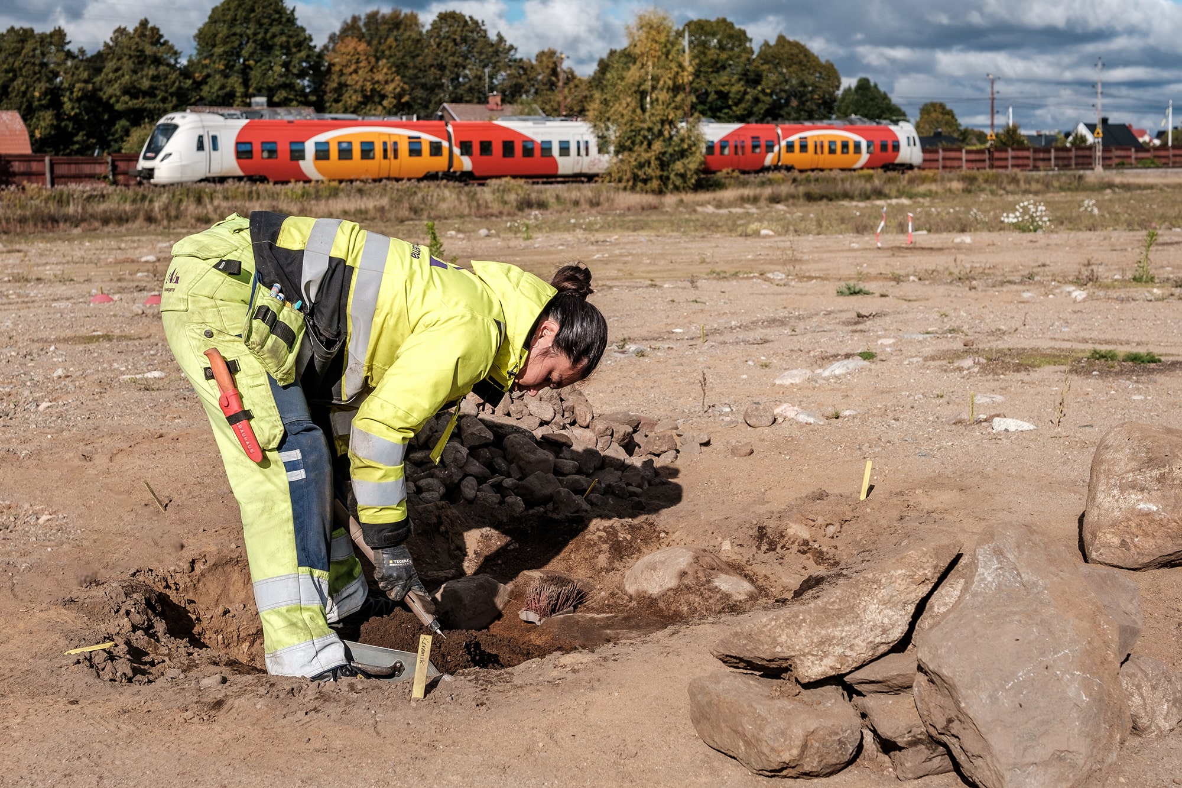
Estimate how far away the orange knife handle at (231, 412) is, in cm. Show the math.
Edge pixels: (206, 350), (260, 461)
True size: about 39.9 cm
Apparent size = sqrt((260 - 206)^2 + (461 - 350)^2) = 123 px
Focal length: about 1030 px
Distance = focal length * true size / apparent size = 1030 * 39.9 / 123 = 334.1 cm
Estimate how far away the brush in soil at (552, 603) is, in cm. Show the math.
Edge pixels: (519, 617), (585, 592)
True size: about 32.3 cm
Apparent size = sqrt((585 - 519)^2 + (617 - 592)^2) = 71 px
Distance = focal length * true size / apparent size = 1030 * 32.3 / 71 = 468.6 cm
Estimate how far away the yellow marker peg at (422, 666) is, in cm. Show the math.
Edge pixels: (427, 634), (417, 700)
True size: about 21.9 cm
Apparent size = sqrt((427 - 417)^2 + (700 - 634)^2) = 67 px
Distance = focal length * true size / apparent size = 1030 * 21.9 / 67 = 336.7 cm
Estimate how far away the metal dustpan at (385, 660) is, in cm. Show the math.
Edge pixels: (350, 657), (440, 674)
True size: about 33.1 cm
Apparent size = sqrt((440 - 350)^2 + (674 - 657)^2) = 92 px
Distance = focal length * true size / apparent size = 1030 * 33.1 / 92 = 370.6 cm
